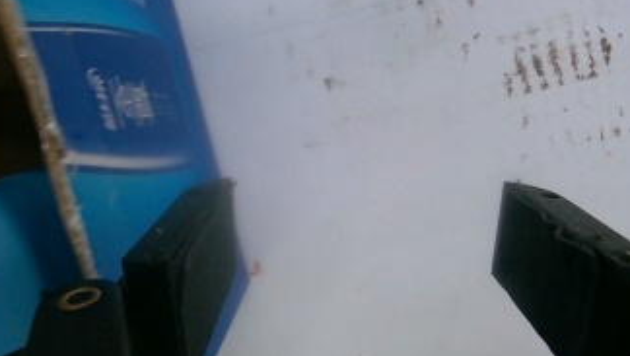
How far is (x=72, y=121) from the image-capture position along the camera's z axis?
0.126 meters

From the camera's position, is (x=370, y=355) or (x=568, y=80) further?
(x=370, y=355)

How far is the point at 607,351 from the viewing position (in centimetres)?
7.0

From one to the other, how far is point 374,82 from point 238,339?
0.671 ft

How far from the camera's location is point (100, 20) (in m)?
0.159

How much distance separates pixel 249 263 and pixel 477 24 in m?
0.219

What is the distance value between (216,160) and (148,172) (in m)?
0.111

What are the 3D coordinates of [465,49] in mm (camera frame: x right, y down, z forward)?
(97, -83, 269)

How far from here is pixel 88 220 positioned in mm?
124

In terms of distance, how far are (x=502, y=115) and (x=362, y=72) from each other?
9.7 cm

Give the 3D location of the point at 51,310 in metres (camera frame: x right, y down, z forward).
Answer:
(-0.039, 0.020, 0.063)

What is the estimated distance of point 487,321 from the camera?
30.3 cm

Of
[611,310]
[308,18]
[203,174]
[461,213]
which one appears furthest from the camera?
[461,213]

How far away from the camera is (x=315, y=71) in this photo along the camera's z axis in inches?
10.72

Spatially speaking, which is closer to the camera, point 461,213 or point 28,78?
point 28,78

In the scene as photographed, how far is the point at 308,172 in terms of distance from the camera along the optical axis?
28.4 centimetres

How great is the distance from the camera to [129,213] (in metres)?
0.150

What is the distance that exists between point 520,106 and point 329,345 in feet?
0.698

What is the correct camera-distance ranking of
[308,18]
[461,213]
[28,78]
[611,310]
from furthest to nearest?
[461,213]
[308,18]
[28,78]
[611,310]

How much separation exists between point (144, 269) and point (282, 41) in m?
0.225

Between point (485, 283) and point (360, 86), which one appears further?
point (485, 283)

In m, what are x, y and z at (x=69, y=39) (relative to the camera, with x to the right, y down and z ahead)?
(-0.077, -0.043, 0.134)

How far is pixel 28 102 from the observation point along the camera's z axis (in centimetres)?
24.7
